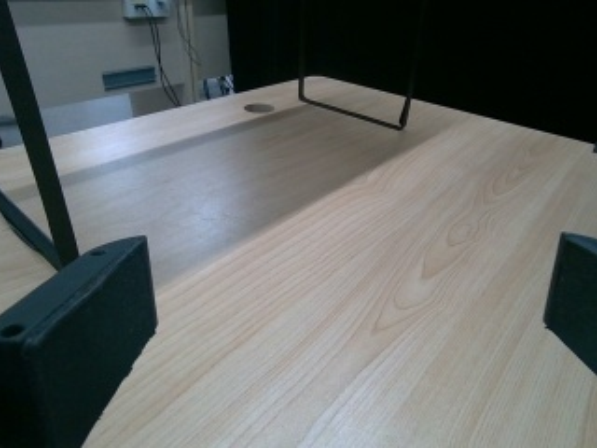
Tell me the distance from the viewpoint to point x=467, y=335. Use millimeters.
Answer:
Estimated at 257 millimeters.
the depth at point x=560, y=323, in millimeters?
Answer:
The depth is 89 millimeters.
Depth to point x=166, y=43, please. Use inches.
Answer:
Maybe 64.9 inches.
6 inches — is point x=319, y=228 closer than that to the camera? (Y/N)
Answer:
N.
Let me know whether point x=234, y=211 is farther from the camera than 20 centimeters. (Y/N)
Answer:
Y.
